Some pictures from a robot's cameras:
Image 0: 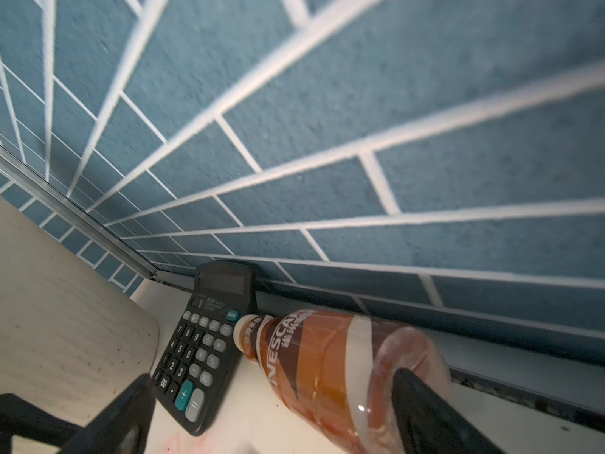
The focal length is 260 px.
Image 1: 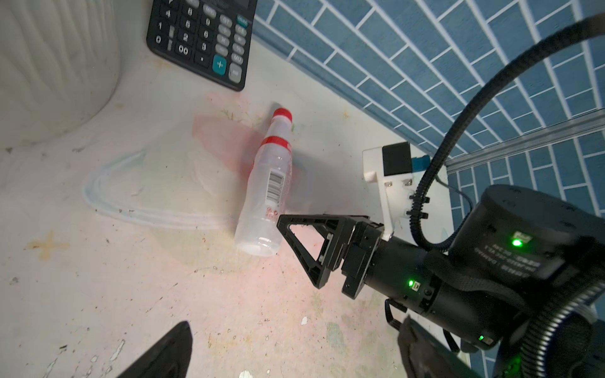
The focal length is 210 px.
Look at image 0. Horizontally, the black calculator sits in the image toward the left.
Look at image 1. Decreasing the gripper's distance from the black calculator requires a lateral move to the left.
